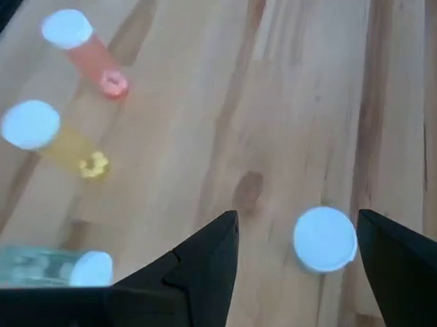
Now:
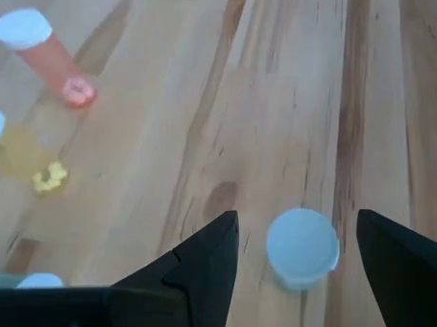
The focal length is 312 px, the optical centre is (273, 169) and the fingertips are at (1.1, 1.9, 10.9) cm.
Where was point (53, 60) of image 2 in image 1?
[92, 56]
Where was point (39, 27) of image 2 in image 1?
[82, 27]
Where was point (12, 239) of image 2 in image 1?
[65, 219]
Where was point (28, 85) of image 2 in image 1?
[67, 76]
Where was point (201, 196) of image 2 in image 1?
[229, 186]
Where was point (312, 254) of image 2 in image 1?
[330, 245]
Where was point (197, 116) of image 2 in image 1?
[224, 108]
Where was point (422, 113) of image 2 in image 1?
out of view
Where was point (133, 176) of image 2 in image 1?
[167, 166]
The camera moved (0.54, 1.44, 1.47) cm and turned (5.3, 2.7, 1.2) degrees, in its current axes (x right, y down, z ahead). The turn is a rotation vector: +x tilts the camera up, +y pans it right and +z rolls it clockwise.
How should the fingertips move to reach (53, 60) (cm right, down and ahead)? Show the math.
In image 1: (92, 56)
Lens distortion: small
Corrected for the turn = (92, 56) rotated by (-5.3, -2.7, -1.2) degrees = (75, 89)
Parallax in y = 89 - 60 = 29 px
Pixels from centre = 89 - 169 = -80 px
Depth = (focal length × move down - pixels from centre × move ahead) / parallax = (312 × 1.44 - (-80) × 1.47) / 29 = (449.28 - (-117.6)) / 29 = 566.88 / 29 = 19.5 cm
Right of the camera ≈ -13.9 cm
Down from the camera ≈ -6.9 cm
From the fingertips = (right, down, depth) - fingertips = (-13.9, -6.9, 19.5) - (1.1, 1.9, 10.9) = (-15.0, -8.8, 8.6) cm
Is that point where the fingertips would close? no
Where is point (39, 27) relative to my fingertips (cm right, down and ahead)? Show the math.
In image 1: (82, 27)
Lens distortion: small
Corrected for the turn = (82, 27) rotated by (-5.3, -2.7, -1.2) degrees = (66, 61)
Parallax in y = 61 - 27 = 34 px
Pixels from centre = 61 - 169 = -108 px
Depth = (focal length × move down - pixels from centre × move ahead) / parallax = (312 × 1.44 - (-108) × 1.47) / 34 = (449.28 - (-158.76)) / 34 = 608.04 / 34 = 17.9 cm
Right of the camera ≈ -13.6 cm
Down from the camera ≈ -8.3 cm
From the fingertips = (right, down, depth) - fingertips = (-13.6, -8.3, 17.9) - (1.1, 1.9, 10.9) = (-14.7, -10.2, 7.0) cm
Is that point where the fingertips would close? no
